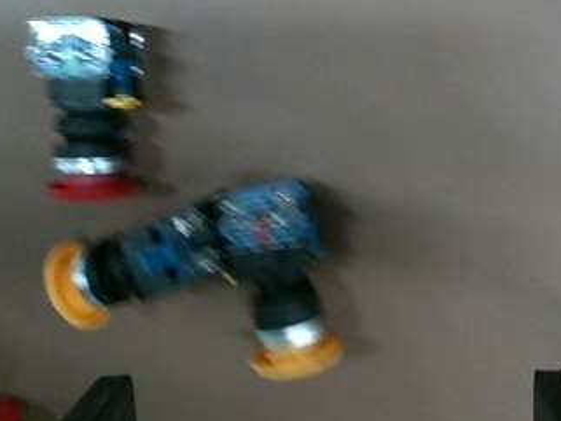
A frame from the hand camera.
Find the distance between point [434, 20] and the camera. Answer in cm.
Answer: It's roughly 26.3 cm from the lens.
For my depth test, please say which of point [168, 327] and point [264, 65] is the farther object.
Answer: Point [168, 327] is further.
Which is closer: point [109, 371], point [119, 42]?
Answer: Point [119, 42], it seems.
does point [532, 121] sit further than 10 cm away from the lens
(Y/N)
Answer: Y
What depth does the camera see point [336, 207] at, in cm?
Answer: Around 29.6 cm.
